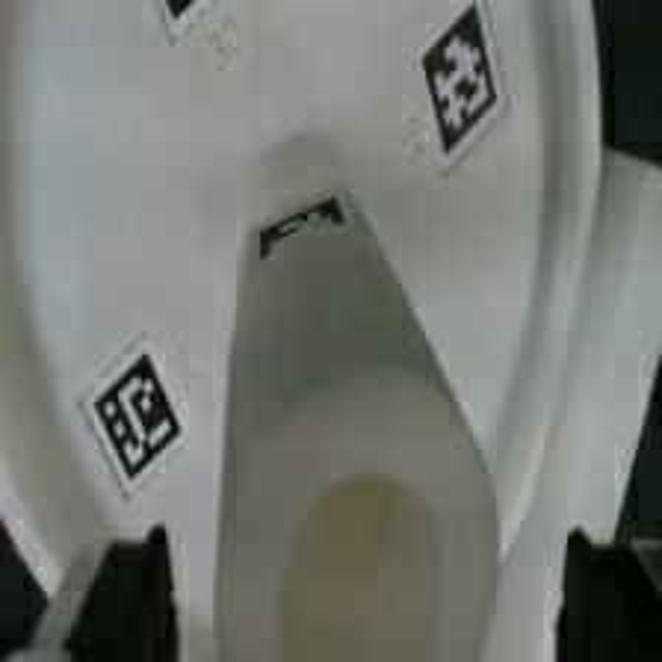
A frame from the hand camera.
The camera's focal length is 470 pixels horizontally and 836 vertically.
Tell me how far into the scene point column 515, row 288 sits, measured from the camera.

about 0.169 meters

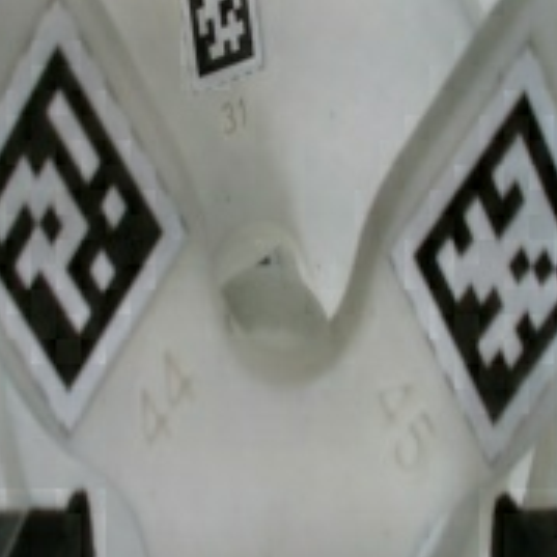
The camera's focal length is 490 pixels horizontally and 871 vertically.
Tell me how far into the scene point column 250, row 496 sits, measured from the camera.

about 0.073 meters

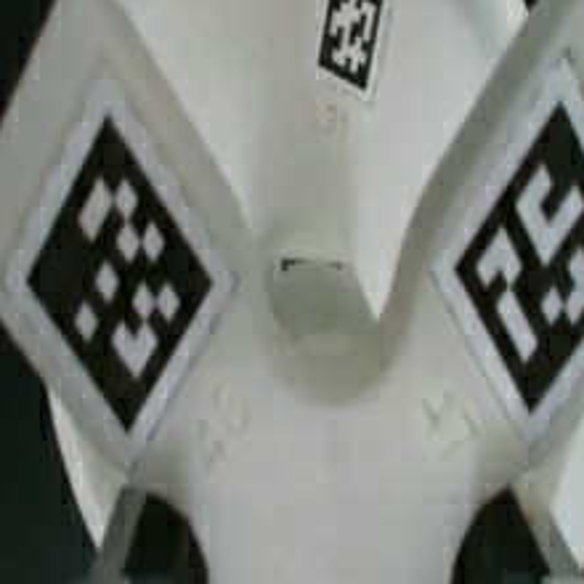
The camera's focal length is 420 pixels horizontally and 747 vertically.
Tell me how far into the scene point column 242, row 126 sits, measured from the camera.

about 0.167 meters

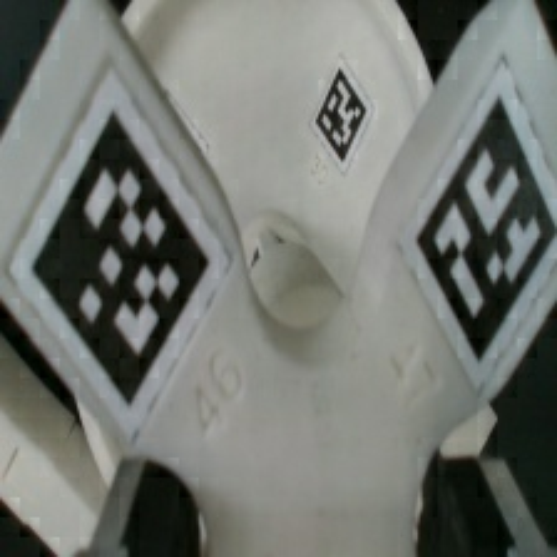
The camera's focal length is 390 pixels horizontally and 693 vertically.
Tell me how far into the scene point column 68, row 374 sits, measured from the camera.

about 0.057 meters

